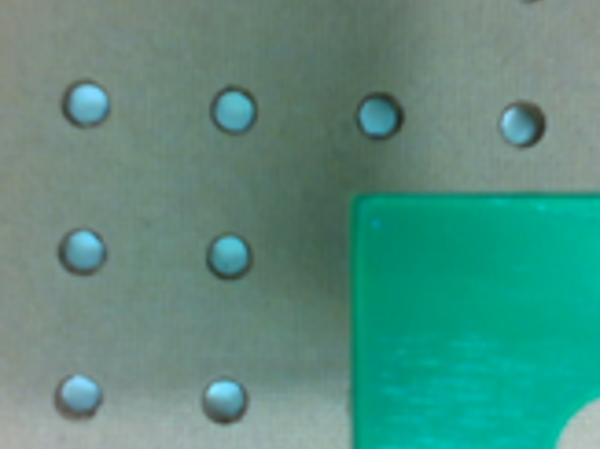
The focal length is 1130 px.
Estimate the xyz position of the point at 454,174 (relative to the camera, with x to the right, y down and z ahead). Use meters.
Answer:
(0.027, -0.009, 0.194)

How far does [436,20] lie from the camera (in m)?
0.192

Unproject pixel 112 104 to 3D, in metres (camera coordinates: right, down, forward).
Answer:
(-0.032, -0.020, 0.192)

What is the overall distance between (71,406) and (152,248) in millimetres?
31

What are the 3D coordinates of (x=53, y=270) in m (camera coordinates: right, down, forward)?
(-0.042, 0.008, 0.193)

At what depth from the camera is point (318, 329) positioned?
0.195 m

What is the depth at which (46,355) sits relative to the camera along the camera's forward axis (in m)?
0.194

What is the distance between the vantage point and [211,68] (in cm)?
19.2

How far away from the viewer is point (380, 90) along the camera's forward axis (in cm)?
19.3

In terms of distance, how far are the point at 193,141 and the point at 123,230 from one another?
0.019 m

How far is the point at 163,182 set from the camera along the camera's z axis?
0.632 ft

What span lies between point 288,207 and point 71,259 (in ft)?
0.126

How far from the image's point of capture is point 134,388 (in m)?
0.195

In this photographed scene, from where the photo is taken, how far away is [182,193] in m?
0.193

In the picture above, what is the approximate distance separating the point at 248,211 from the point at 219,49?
0.028 metres

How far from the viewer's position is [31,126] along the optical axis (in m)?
0.192

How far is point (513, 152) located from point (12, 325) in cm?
9.0

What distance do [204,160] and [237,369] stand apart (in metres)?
0.037
